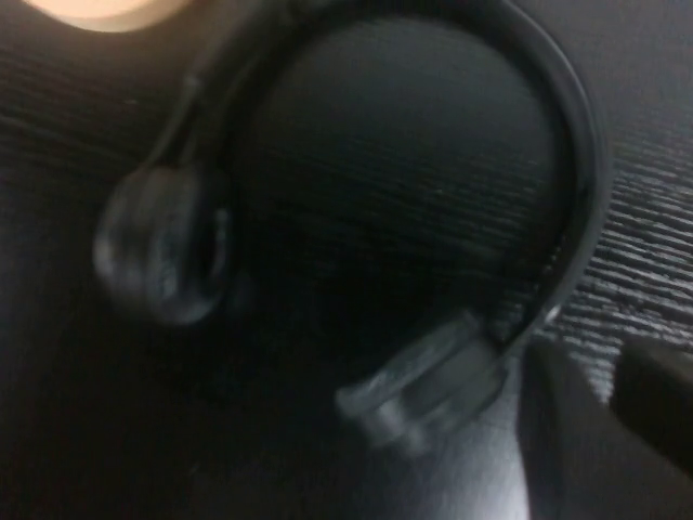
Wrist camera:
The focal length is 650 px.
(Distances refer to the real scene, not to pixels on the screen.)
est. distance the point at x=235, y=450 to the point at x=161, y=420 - 3.8 cm
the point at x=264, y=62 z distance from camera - 31.5 cm
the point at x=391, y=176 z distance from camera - 30.7 cm
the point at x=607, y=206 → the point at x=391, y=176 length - 9.8 cm
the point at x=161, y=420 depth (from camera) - 31.4 cm
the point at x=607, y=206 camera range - 29.6 cm
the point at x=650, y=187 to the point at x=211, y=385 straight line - 22.2 cm
